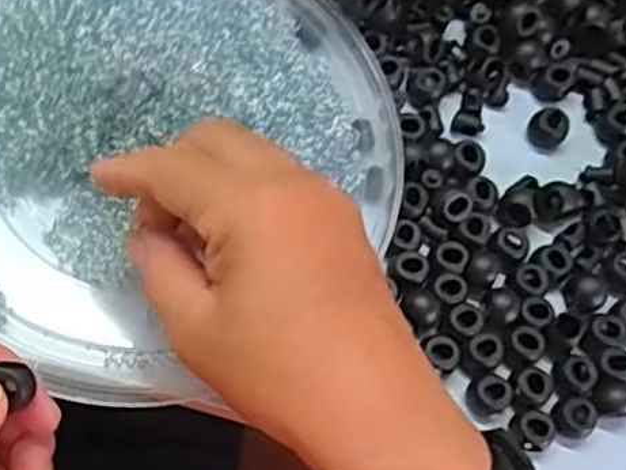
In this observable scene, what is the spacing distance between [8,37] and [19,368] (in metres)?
0.179

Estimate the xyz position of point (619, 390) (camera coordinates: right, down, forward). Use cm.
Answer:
(12.6, 6.7, 37.1)

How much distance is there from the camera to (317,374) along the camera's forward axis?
256mm

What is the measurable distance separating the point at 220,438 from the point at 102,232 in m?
0.194

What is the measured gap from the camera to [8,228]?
0.351 meters

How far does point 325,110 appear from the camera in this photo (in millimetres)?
394

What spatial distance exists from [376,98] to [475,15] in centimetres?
6.9

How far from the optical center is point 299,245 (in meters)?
0.255

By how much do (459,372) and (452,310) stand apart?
27 mm

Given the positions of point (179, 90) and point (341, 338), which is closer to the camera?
point (341, 338)

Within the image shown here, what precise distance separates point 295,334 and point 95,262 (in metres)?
0.132

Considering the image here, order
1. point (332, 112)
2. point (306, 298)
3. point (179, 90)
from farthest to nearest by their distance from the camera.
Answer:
1. point (332, 112)
2. point (179, 90)
3. point (306, 298)

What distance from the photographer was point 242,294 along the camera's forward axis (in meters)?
0.256

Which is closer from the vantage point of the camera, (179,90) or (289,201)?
(289,201)

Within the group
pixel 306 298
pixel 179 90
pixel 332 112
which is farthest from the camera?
pixel 332 112

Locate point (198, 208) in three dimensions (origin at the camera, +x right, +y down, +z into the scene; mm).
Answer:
(-37, -8, 263)

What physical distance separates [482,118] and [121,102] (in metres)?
0.178

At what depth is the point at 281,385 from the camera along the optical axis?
0.257 m

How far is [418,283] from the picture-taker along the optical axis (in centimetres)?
37.5

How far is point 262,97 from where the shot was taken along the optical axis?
1.229 ft

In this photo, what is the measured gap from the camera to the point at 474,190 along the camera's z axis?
40.1 cm

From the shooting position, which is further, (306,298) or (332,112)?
(332,112)

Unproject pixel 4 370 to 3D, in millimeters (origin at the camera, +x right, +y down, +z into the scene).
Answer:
(-104, 45, 262)
